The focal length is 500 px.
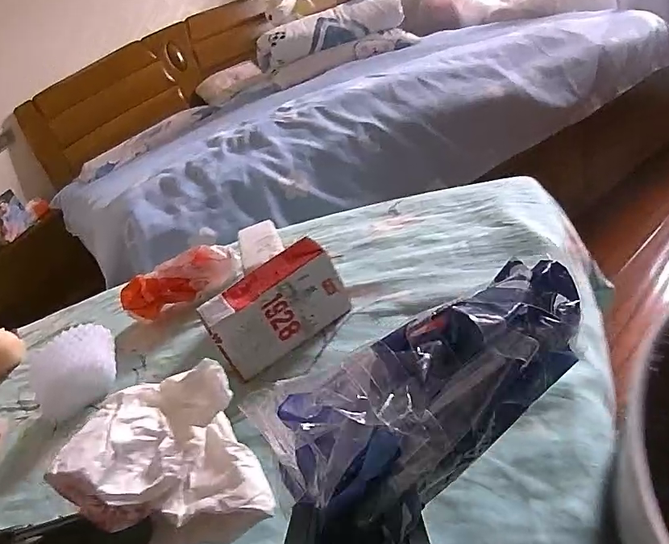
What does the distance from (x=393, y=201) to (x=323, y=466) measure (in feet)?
1.20

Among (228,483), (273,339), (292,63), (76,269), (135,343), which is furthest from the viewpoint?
(76,269)

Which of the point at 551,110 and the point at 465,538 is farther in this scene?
the point at 551,110

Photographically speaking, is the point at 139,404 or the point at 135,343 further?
the point at 135,343

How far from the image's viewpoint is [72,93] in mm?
2203

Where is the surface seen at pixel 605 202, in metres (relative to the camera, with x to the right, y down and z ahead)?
(0.771, -0.240, 1.286)

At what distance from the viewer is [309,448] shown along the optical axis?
10.4cm

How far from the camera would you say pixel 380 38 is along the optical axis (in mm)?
1784

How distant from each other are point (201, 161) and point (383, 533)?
68.7cm

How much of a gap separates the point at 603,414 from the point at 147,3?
2.97 metres

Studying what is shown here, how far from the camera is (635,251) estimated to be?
1058 mm

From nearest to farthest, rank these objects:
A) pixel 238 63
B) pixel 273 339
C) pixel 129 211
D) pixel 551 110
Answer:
pixel 273 339, pixel 129 211, pixel 551 110, pixel 238 63

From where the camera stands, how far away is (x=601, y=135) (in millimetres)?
1110

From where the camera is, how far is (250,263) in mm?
317

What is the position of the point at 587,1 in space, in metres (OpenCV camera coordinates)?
(0.909, -1.090, 1.506)

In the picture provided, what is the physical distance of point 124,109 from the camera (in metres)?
2.34

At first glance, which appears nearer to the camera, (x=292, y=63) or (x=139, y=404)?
(x=139, y=404)

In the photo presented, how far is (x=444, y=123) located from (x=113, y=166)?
1620mm

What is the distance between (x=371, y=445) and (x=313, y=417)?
0.02m

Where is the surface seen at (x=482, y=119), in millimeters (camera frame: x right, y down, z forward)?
(257, -283, 841)

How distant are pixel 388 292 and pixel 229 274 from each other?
161mm

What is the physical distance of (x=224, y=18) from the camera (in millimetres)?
2576

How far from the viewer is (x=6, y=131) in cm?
210.1
